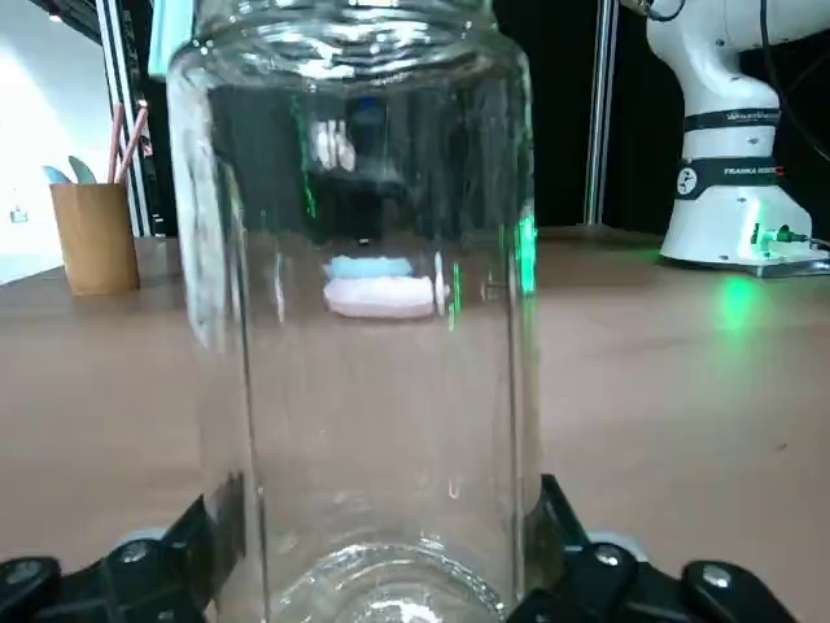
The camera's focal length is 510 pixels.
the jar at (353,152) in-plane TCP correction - left 0.4 cm, up 9.0 cm
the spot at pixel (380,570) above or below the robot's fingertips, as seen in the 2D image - below
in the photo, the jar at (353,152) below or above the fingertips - above
